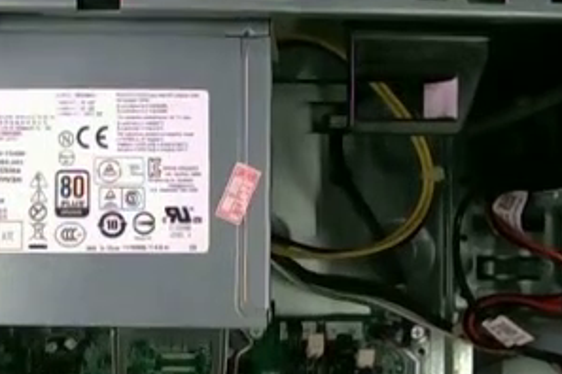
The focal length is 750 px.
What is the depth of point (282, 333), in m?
0.334
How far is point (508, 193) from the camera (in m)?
0.284
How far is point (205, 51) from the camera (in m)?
0.196
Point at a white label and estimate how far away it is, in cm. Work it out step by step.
Location: (21, 169)
Edges: (58, 89), (58, 252)
Size in the image = 252 - 89 = 163 px
Physical size ≈ 4.2 cm
Depth = focal length * physical size / size in the image = 750 * 4.2 / 163 = 19.3 cm
